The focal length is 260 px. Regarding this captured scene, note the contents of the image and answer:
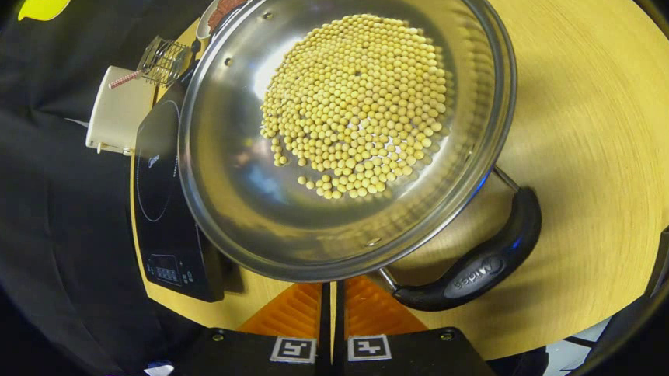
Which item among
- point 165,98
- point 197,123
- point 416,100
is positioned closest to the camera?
point 416,100

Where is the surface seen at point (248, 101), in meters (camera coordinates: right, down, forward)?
(-0.085, -0.095, 0.219)

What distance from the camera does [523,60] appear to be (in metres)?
0.116

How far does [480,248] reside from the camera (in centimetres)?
11.7

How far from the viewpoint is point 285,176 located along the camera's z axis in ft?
0.647

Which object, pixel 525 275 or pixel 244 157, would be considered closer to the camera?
pixel 525 275

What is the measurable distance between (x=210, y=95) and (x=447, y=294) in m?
0.266

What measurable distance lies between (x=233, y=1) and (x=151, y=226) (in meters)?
0.450

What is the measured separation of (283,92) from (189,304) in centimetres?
41.5

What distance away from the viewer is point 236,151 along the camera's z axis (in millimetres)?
211

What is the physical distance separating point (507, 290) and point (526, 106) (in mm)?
139

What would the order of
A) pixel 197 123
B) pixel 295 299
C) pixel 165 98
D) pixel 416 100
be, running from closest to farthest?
pixel 295 299
pixel 416 100
pixel 197 123
pixel 165 98

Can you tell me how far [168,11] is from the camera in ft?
1.225

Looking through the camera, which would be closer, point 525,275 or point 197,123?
point 525,275

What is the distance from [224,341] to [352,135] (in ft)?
0.507

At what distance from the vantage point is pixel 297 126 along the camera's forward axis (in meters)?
0.192

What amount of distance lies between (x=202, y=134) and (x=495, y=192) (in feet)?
0.797

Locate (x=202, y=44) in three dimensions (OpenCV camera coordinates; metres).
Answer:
(-0.239, -0.286, 0.329)

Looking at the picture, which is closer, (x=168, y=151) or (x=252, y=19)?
(x=252, y=19)

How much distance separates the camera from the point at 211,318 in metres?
0.299

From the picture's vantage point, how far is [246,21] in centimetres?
18.0

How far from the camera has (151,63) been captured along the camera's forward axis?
0.997ft

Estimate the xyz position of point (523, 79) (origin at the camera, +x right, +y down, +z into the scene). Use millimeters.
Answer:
(132, -80, 119)
